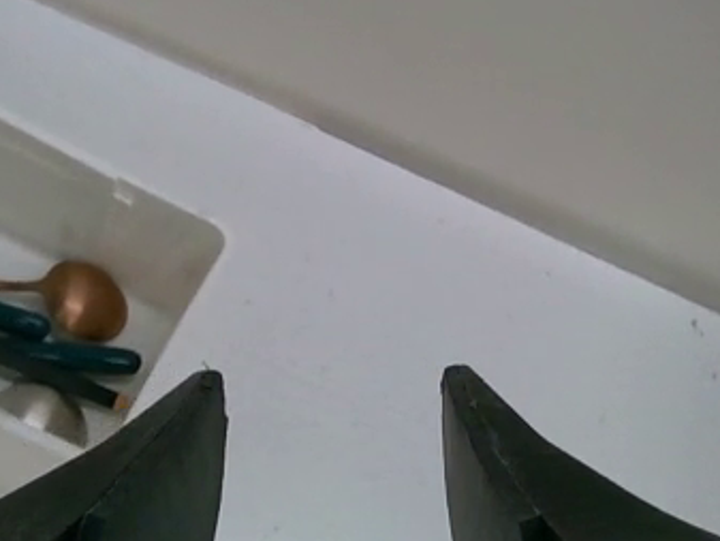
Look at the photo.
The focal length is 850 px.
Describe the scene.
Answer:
A mostly bare white surface fills the middle of the view, with a plain greyish area beyond its edge. At the left is part of a light-coloured bin holding a few utensils, including some with dark handles. Two dark gripper fingers reach in from the bottom.
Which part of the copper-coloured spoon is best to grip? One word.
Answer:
Handle
nearer the camera? the spot at <571, 512> or the spot at <462, 120>
Answer:
the spot at <571, 512>
Checking: how far is the table @ <381, 315> from my camera right now (centimetres)?
Answer:
55.0 centimetres
